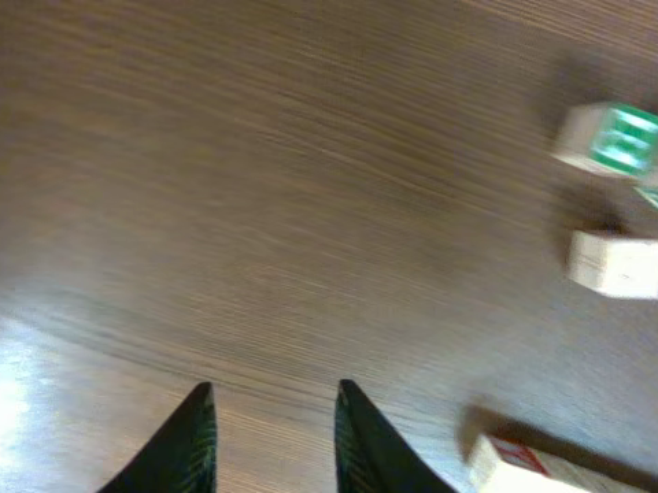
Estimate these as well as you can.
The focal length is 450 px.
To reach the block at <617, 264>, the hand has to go right.
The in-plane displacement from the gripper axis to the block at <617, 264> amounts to 0.184 m right and 0.041 m down.
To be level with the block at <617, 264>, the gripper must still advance 0.140 m.
